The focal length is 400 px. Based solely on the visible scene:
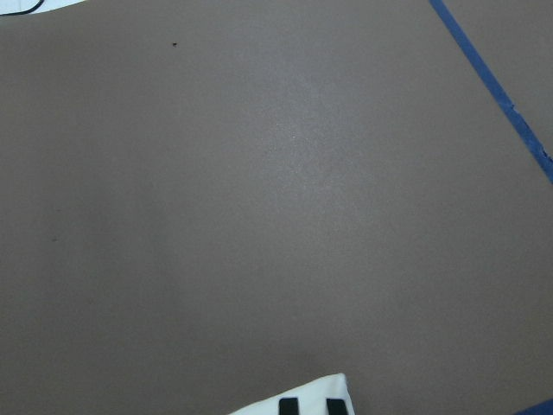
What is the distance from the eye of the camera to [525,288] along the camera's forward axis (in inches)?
9.27

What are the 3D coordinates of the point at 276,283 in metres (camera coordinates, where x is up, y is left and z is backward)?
(-0.047, 0.000, -0.244)

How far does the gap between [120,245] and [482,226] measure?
0.231 metres

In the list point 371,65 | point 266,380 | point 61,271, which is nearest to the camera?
point 266,380

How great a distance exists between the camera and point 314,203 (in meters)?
0.263

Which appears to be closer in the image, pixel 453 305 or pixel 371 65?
pixel 453 305

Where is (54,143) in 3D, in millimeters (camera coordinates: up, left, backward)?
(46, 163, -292)

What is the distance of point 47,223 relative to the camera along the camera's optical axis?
266 millimetres

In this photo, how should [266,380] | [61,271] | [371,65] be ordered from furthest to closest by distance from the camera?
[371,65]
[61,271]
[266,380]

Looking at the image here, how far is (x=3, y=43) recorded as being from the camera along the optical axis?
333mm

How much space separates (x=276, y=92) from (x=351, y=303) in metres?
0.162

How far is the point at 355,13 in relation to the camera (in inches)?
12.92

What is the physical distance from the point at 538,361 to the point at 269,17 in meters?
0.306

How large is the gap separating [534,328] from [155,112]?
0.284 meters

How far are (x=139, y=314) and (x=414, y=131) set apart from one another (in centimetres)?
21.8

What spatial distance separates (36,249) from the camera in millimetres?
259

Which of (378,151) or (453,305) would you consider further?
(378,151)

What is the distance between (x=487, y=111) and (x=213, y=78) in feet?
0.666

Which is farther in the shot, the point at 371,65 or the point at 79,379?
the point at 371,65

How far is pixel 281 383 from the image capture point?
221 millimetres

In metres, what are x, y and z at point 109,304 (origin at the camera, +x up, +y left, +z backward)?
(-0.060, 0.102, -0.243)

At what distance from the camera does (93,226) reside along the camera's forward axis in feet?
0.866

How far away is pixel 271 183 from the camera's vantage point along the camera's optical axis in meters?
0.271
